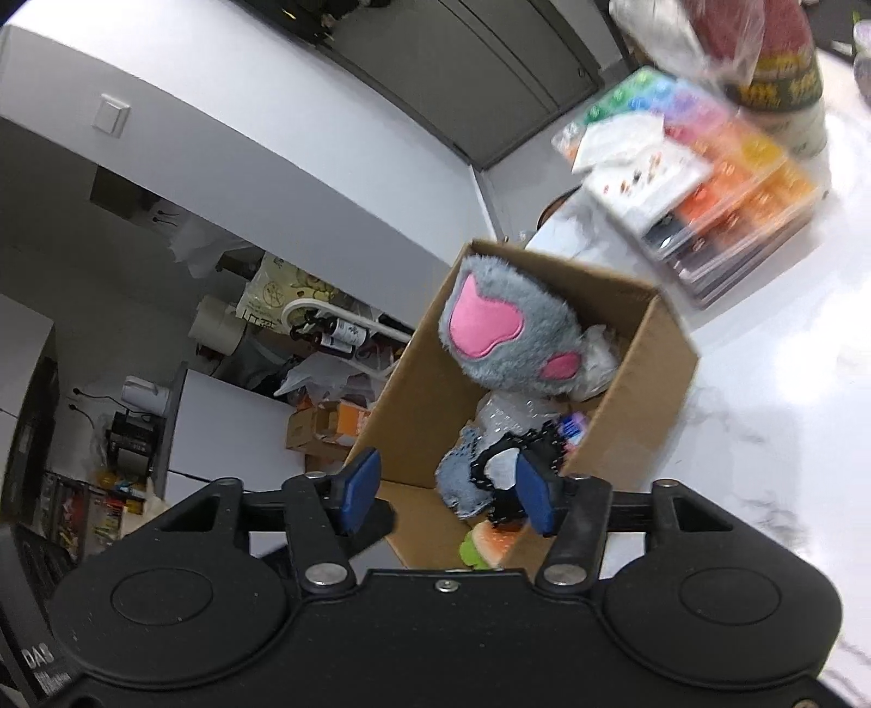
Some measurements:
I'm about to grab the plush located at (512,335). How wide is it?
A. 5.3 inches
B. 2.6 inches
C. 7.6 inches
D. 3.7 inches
B
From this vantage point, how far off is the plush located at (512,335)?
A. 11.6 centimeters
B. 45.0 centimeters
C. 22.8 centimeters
C
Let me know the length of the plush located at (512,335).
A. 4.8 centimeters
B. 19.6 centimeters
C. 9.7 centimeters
C
